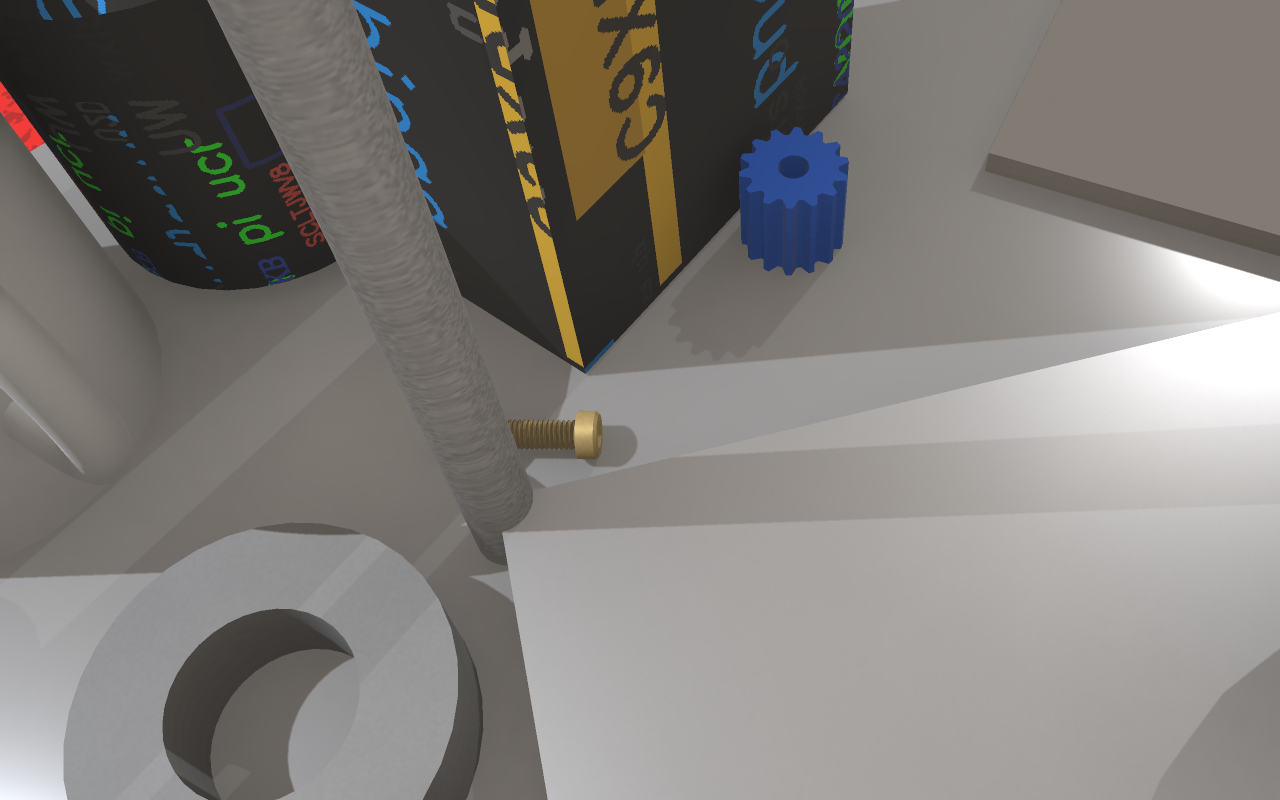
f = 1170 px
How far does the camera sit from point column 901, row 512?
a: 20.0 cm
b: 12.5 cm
a
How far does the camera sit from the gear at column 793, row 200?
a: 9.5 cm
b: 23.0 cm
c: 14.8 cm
b
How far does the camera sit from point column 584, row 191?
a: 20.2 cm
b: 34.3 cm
a
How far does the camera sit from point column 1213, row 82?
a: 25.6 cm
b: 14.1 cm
a
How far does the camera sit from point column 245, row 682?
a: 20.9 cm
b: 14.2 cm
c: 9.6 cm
a
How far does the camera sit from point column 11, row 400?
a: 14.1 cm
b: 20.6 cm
b
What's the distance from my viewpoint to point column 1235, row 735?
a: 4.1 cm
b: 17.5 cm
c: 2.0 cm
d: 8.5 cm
b
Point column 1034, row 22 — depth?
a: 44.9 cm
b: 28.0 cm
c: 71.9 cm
b
